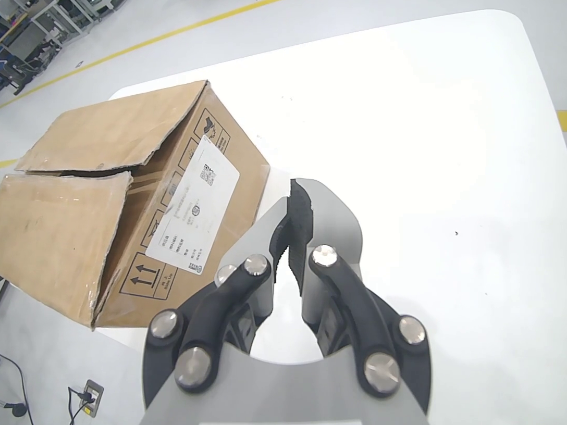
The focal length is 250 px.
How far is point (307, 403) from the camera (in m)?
0.05
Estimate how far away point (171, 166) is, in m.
0.23
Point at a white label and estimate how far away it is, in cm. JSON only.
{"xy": [193, 205], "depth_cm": 25.2}
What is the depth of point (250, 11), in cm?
206.3
